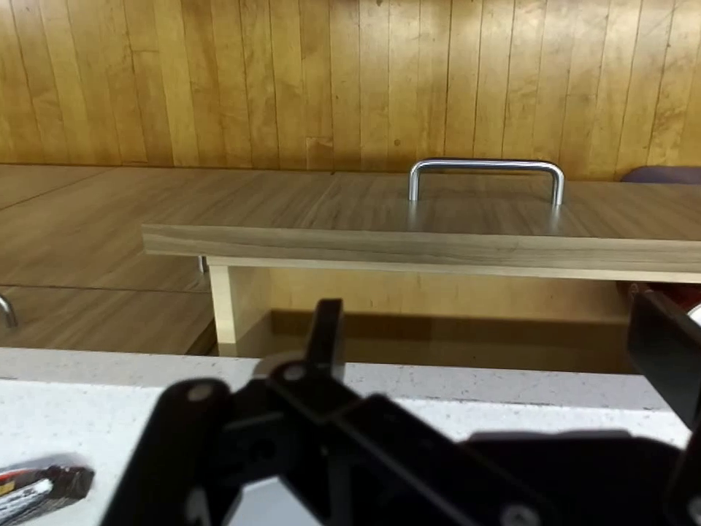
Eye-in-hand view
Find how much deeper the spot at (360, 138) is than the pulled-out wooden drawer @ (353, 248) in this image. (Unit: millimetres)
812 mm.
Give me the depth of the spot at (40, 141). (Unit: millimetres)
1257 mm.
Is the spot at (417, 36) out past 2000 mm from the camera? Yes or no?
No.
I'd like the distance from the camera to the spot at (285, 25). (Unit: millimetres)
1079 mm.
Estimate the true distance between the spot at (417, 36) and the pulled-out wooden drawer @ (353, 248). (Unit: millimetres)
851 mm.
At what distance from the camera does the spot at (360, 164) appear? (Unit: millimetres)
1143 mm.
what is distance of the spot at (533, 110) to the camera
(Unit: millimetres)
1024 mm.
